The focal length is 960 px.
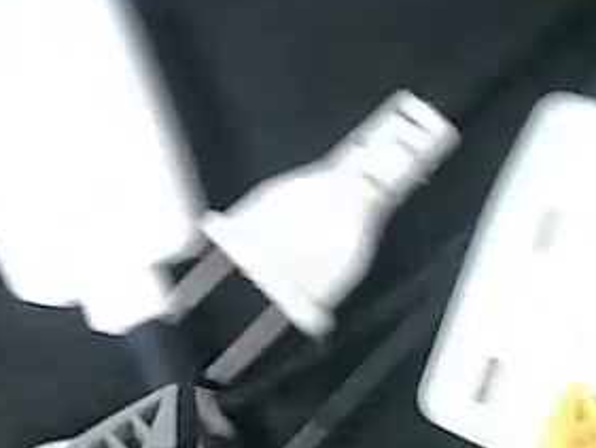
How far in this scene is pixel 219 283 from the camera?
0.15m

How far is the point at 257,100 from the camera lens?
15.8cm

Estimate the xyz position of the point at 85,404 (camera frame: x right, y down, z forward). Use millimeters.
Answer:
(-35, 30, 156)

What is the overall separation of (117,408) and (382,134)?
0.06m

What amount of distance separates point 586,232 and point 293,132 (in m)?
0.05

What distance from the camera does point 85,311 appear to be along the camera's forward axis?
0.16m

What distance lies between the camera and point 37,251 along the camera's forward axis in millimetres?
142

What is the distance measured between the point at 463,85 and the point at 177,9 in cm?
4.8

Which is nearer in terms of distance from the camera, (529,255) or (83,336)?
(529,255)

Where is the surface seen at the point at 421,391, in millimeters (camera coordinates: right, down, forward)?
(19, 26, 151)

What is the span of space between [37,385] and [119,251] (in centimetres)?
3.3

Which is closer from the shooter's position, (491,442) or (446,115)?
(491,442)

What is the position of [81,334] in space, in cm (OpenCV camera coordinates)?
(-3.6, 1.8, 15.8)

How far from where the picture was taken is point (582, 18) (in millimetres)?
154

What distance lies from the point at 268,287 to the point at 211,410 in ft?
0.07

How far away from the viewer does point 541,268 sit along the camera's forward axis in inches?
5.22

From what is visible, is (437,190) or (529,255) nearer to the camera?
(529,255)

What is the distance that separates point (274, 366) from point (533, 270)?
0.04 meters

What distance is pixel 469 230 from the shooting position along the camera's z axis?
0.15 metres

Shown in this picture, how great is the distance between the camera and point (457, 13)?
0.511 feet

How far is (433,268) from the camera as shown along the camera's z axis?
0.15 metres
